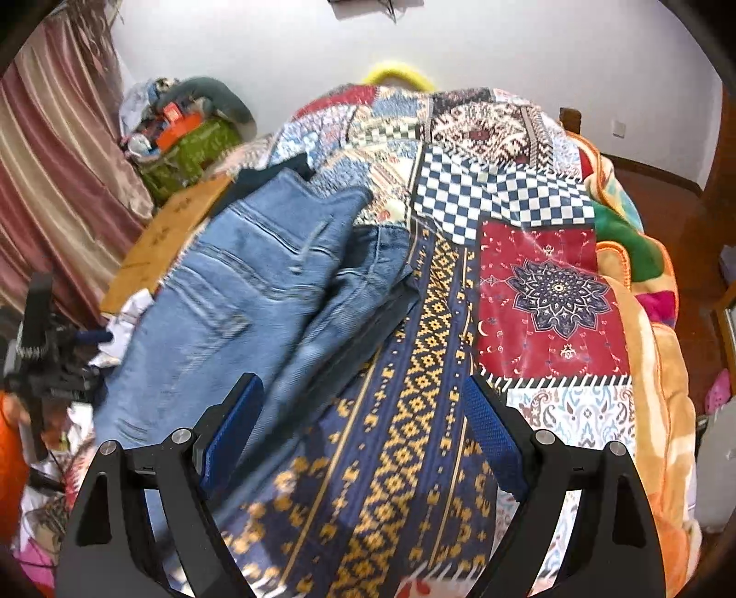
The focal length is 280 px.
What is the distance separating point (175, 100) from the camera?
3.313 feet

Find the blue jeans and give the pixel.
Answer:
[258, 294]

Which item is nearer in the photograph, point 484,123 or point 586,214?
point 586,214

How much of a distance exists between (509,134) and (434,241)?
0.240 metres

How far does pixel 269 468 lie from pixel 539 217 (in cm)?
37.4

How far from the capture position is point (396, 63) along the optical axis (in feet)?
3.217

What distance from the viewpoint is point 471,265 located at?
11.45 inches

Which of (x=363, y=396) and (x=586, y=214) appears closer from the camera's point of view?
(x=363, y=396)

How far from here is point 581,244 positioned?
10.06 inches

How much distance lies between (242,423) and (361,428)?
0.089m

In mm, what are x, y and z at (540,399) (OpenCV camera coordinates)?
(149, 77, 190)

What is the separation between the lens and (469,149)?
0.368 metres

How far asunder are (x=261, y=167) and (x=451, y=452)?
26.47 inches

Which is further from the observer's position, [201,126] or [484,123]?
[201,126]

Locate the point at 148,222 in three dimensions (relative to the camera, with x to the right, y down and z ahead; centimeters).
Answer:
(-127.7, -49.9, 131.7)

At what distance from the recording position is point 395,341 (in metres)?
0.202

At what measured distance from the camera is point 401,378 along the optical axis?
18.3 centimetres

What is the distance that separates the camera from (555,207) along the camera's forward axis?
0.270m
